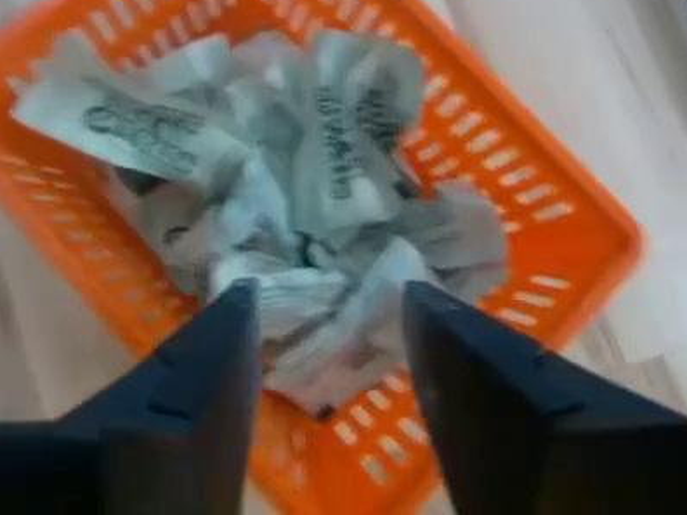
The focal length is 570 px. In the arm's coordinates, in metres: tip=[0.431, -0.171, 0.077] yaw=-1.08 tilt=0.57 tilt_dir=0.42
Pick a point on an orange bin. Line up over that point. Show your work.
Orange bin: at (0, 84)
Spot straight below the gripper: (312, 307)
Gap right in the picture ≈ -0.082 m
Gap up in the picture ≈ 0.054 m
Picture right, in the arm's axes = (cos(yaw), sin(yaw)) = (cos(-1.08), sin(-1.08)) = (0.471, -0.882)
Picture up, in the arm's axes = (-sin(yaw), cos(yaw)) = (0.882, 0.471)
Move = gap right × picture right + gap up × picture up = -0.082 × (0.471, -0.882) + 0.054 × (0.882, 0.471) = (0.009, 0.098) m
Target = tip + move = (0.431, -0.171) + (0.009, 0.098) = (0.440, -0.073) m
Distance to move = √(0.009² + 0.098²) = 0.098 m
Lined up to begin with (within 0.02 m)? 0.098 ≥ 0.02, so no
